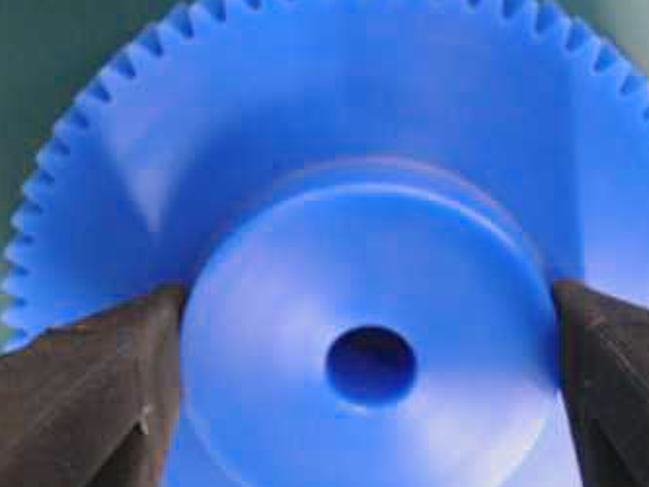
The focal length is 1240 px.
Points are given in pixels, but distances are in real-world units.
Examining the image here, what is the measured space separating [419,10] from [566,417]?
0.183 ft

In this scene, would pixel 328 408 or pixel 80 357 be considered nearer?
pixel 80 357

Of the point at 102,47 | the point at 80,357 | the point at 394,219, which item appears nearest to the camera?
the point at 80,357

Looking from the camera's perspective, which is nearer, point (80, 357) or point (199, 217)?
point (80, 357)

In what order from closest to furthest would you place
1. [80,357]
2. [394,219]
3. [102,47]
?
[80,357] < [394,219] < [102,47]

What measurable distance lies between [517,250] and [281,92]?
0.037 meters

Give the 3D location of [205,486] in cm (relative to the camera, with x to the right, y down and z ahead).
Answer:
(-1.6, 3.4, 17.3)

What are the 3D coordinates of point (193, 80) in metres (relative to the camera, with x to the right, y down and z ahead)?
(-0.017, -0.021, 0.161)

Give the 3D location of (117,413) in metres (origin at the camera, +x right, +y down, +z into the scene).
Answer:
(-0.022, 0.018, 0.135)

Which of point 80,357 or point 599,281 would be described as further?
point 599,281

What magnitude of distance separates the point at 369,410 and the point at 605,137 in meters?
0.047

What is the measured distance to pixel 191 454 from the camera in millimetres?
171

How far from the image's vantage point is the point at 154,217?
167 mm

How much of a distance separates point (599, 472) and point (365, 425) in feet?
0.104

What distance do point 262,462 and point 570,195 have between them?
0.054 metres

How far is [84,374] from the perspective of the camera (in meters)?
0.129

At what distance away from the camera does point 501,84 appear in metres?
0.158

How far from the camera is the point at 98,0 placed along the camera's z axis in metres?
0.183

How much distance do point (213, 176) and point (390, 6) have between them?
0.105ft

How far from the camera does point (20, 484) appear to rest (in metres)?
0.107

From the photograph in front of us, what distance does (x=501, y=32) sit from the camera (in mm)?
156

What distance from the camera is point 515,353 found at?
15.6 cm

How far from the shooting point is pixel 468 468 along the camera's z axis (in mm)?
161
